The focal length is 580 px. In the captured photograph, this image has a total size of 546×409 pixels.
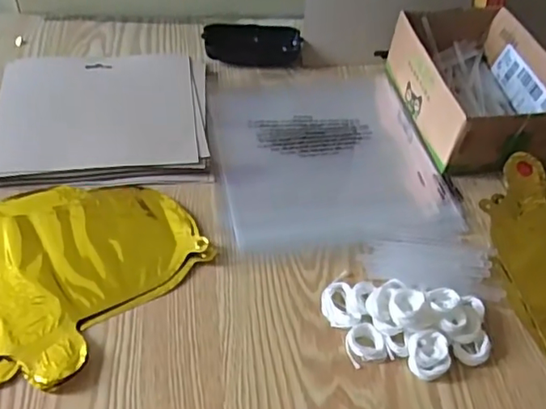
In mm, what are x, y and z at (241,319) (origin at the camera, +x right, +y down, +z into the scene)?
(-24, 88, 437)

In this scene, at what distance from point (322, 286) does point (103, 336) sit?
0.17 metres

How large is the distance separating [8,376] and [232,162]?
0.27 metres

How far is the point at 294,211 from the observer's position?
520 millimetres

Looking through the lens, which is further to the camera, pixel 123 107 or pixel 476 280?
pixel 123 107

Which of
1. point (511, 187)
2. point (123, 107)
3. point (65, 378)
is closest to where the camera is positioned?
point (65, 378)

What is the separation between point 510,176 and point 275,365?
0.976 feet

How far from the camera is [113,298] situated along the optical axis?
0.44 meters

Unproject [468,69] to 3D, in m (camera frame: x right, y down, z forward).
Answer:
(0.216, -0.149, 0.646)

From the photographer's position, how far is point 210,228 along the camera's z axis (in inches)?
19.52

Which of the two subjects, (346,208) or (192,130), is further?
(192,130)

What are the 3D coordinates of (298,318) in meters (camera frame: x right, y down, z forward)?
(0.020, 0.088, 0.441)

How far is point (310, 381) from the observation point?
40.8 cm

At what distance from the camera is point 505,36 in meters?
0.65

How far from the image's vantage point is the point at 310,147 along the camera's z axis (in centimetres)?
57.9

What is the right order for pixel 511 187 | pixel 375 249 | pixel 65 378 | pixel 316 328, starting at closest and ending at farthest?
1. pixel 65 378
2. pixel 316 328
3. pixel 375 249
4. pixel 511 187

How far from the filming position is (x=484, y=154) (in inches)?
21.38

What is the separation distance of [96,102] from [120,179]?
0.12 metres

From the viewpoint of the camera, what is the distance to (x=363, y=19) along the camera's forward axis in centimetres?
68.3

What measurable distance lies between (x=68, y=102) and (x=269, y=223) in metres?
0.26

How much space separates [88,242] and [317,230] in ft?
0.64

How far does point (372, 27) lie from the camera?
686 millimetres
